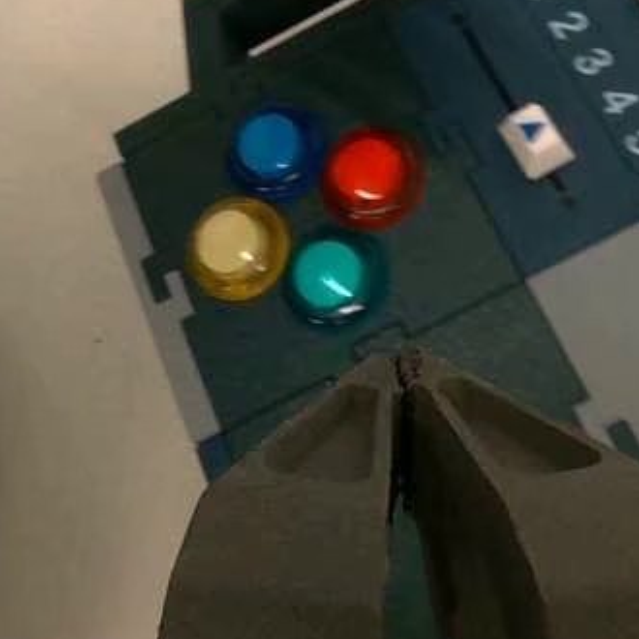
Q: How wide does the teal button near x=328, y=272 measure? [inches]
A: About 0.9 in.
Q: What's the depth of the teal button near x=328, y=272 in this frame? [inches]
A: About 9.6 in.
